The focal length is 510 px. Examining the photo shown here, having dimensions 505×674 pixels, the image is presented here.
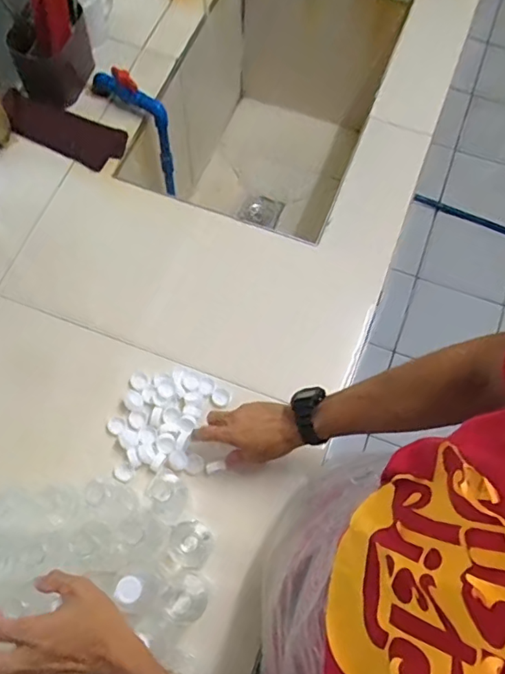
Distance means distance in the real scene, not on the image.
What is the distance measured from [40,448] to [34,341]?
177 mm

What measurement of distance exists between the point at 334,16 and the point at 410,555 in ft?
4.271

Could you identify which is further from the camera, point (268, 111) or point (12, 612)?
point (268, 111)

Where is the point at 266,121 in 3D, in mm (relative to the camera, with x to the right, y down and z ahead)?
(30, -606, 1563)

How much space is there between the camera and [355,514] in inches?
17.10

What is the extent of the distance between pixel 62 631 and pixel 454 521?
35.5 centimetres

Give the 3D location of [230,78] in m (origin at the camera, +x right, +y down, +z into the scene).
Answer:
(-0.070, -0.694, 1.496)

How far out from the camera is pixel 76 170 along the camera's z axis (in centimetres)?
96.6

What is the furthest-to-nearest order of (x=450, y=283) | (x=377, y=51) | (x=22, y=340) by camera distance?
(x=450, y=283) → (x=377, y=51) → (x=22, y=340)

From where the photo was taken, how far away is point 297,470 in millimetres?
751

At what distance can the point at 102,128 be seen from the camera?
0.985m

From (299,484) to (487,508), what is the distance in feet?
1.562

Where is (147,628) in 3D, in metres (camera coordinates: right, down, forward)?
(-0.144, 0.399, 0.638)

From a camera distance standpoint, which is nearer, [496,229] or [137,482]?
[137,482]

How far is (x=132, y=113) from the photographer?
1027mm

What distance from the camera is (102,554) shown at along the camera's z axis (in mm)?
531

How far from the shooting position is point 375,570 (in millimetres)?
374

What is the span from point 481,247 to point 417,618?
6.038 feet

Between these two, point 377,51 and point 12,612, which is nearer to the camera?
point 12,612

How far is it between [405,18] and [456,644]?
1.320 metres

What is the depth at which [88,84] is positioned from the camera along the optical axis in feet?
3.371

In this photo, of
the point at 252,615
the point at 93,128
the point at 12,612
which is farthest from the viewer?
the point at 93,128

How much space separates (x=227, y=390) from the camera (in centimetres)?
79.2
